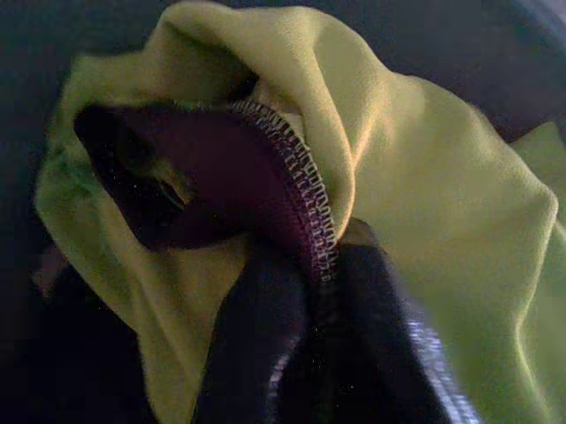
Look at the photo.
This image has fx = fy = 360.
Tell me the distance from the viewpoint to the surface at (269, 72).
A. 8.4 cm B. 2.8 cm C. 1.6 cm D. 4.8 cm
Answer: A.
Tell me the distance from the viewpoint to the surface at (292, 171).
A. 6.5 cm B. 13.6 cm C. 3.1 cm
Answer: A.
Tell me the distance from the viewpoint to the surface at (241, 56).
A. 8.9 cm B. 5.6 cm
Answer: A.
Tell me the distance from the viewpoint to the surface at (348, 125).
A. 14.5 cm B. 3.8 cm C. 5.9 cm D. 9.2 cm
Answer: D.
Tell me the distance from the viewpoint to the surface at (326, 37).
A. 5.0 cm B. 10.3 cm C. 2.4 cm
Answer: B.
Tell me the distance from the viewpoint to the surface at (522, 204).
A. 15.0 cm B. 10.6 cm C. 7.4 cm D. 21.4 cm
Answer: B.
